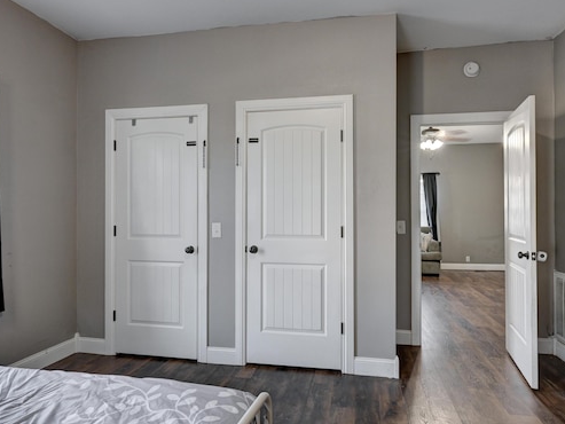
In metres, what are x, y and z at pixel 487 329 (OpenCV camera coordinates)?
(2.20, 1.26, 3.86)

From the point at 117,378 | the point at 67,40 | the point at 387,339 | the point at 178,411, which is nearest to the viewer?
the point at 178,411

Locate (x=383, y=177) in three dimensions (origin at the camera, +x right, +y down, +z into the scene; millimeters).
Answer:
(783, -271, 2819)

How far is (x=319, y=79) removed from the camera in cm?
294

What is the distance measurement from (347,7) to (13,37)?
2488mm

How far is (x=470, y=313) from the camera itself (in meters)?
4.50

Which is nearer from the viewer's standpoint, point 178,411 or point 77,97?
point 178,411

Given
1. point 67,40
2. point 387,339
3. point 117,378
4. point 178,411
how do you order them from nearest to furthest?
1. point 178,411
2. point 117,378
3. point 387,339
4. point 67,40

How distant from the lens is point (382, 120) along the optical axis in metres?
2.82

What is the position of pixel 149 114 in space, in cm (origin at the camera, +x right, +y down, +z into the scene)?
(-115, -85, 324)

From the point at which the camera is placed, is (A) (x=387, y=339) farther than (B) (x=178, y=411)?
Yes

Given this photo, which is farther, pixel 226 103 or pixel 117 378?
pixel 226 103

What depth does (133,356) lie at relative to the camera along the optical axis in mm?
3280

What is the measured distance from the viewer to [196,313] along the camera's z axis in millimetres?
3154

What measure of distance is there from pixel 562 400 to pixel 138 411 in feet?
8.76

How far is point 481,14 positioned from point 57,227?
3872 millimetres

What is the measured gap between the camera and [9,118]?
2.78m

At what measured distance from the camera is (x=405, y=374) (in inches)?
112

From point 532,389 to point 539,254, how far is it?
95 cm

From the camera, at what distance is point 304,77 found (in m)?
2.96

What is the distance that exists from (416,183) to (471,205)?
533 cm

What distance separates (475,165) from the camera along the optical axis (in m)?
8.00

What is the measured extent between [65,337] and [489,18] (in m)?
4.46
